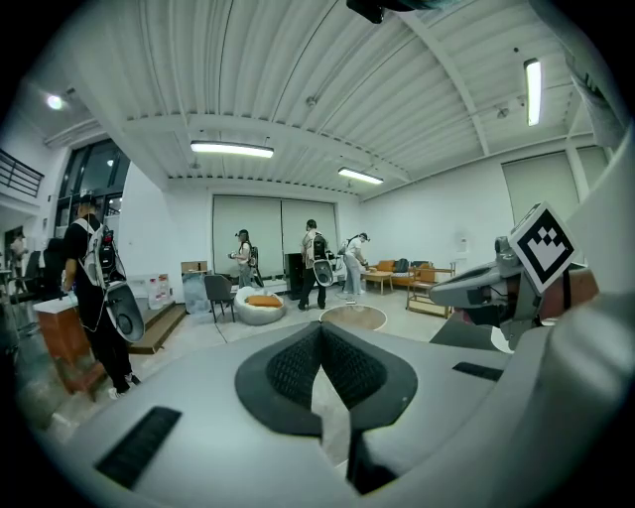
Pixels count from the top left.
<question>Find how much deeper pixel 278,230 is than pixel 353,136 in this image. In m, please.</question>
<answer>1.80 m</answer>
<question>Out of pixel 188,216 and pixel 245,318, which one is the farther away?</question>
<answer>Pixel 188,216</answer>
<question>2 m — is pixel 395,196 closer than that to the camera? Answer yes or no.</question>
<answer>No</answer>
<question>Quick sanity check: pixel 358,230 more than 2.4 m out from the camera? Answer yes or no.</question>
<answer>Yes</answer>
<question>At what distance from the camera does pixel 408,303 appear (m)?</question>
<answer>2.16 m</answer>
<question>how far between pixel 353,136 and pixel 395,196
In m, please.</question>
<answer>2.40 m</answer>
